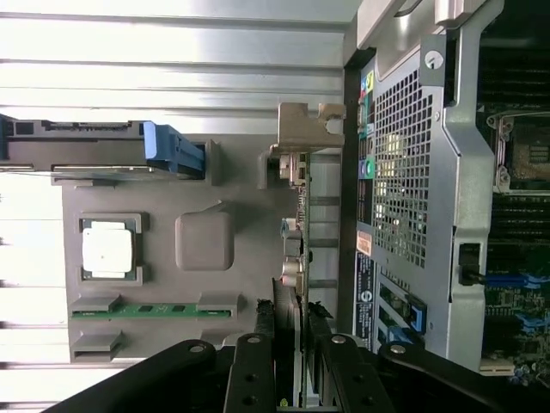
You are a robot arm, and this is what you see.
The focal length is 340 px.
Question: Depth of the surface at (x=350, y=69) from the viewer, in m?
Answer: Estimated at 0.294 metres.

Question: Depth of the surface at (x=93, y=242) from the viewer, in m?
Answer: Estimated at 0.291 metres.

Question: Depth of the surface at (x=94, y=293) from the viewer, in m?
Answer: Estimated at 0.306 metres.

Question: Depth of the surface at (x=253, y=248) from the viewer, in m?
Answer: Estimated at 0.315 metres.

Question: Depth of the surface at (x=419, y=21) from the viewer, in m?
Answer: Estimated at 0.201 metres.

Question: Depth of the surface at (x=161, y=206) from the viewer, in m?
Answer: Estimated at 0.308 metres.

